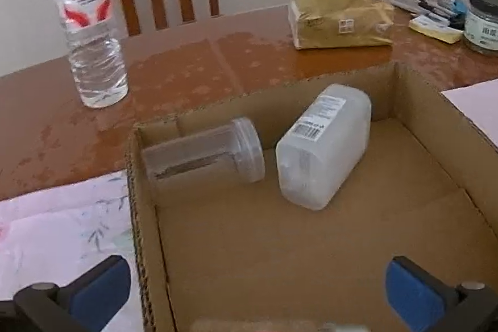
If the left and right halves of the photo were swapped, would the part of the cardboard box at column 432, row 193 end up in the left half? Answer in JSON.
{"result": "yes"}
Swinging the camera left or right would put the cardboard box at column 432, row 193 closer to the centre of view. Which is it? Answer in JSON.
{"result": "right"}
